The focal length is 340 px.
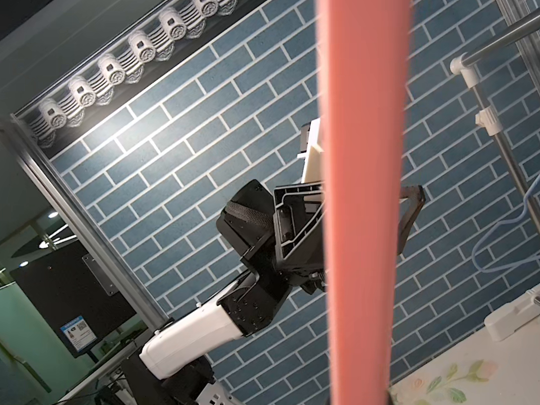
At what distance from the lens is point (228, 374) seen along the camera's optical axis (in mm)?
877

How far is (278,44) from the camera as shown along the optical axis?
71.1 centimetres

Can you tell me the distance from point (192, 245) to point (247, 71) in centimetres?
38.0

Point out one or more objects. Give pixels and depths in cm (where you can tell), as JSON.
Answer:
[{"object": "blue notice", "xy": [78, 334], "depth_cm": 88.3}, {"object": "pink plastic hanger", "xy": [364, 160]}]

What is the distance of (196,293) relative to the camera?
0.847 m

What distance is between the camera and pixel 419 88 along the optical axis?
2.228ft

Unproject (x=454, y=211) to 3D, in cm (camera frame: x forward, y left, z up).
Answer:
(71.0, -42.8, -1.9)

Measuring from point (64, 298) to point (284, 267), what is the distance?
71.3cm

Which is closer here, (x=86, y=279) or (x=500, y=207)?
(x=500, y=207)

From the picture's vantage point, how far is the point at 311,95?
0.717 metres

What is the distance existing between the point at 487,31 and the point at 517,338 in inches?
23.77

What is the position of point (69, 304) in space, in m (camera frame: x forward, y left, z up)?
(0.898, 0.438, -0.218)

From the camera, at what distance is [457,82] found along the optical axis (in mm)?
663

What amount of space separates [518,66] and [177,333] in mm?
812

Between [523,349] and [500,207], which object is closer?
[523,349]

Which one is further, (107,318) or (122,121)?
(107,318)

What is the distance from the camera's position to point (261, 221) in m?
0.389

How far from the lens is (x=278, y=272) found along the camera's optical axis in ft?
1.312
